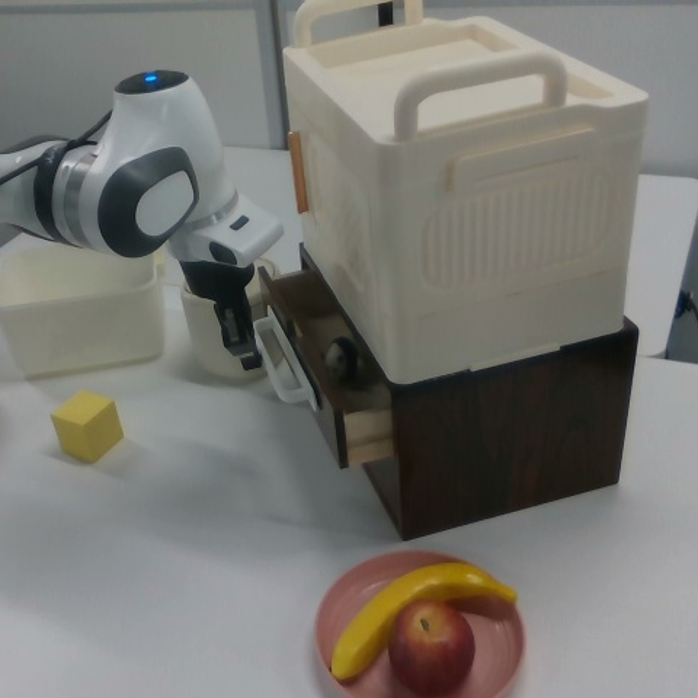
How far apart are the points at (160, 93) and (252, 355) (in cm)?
33.2
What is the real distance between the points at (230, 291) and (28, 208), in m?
0.22
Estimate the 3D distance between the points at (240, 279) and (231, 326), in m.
0.05
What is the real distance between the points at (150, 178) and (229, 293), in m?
0.19
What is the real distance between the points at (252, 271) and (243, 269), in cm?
1.7
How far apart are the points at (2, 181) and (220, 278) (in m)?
0.23
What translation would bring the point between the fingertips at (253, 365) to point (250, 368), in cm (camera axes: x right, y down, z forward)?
-0.3, 0.3, -1.4
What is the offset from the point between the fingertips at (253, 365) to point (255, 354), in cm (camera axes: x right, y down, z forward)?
0.2, -1.4, -1.9
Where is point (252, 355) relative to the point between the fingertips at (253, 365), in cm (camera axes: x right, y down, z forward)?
-0.2, -1.2, -2.8
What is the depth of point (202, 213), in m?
0.85
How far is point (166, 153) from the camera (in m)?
0.78
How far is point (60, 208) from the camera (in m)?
0.79
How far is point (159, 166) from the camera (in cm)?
77.3
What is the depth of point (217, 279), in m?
0.90
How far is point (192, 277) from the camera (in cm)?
91.1
